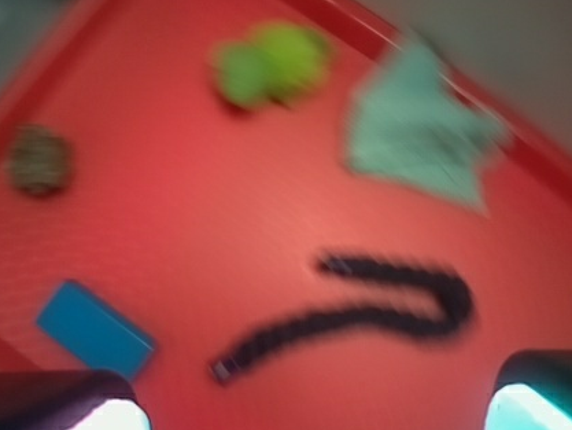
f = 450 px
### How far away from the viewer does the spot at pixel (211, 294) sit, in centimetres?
27.5cm

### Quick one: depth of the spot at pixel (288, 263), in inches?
11.1in

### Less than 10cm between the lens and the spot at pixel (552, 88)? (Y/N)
N

